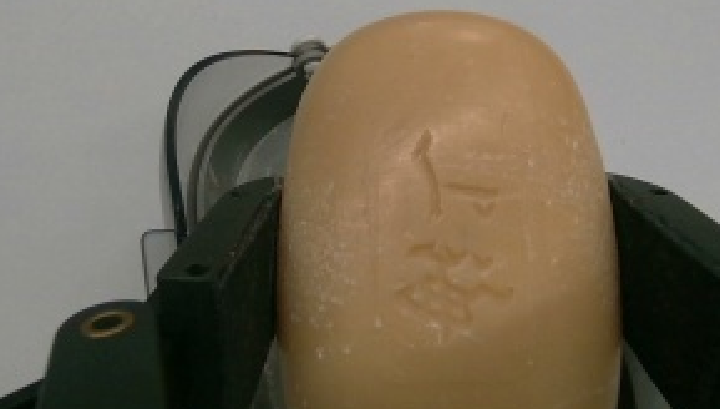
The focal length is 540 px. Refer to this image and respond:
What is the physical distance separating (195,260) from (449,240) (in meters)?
0.034

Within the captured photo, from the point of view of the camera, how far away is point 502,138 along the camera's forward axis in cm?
7.9

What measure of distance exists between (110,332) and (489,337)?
4.7 cm

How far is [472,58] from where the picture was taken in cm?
8.4

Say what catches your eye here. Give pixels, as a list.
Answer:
- clear grey soap dish (217,120)

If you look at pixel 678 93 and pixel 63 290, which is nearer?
pixel 63 290

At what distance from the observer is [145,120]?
0.625ft

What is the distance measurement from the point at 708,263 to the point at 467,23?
0.168 ft

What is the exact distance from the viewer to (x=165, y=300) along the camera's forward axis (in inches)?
2.67

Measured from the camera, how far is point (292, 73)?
0.466 feet

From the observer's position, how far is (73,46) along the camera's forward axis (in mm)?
208

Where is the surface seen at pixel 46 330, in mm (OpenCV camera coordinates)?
(-88, 35, 156)

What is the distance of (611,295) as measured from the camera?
79mm

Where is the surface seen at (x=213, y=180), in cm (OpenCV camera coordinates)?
(-3.7, -0.6, 14.0)

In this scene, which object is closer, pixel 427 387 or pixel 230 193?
pixel 427 387

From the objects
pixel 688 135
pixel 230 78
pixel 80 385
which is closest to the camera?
pixel 80 385

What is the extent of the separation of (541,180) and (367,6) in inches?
6.32

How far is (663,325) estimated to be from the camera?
0.075 metres
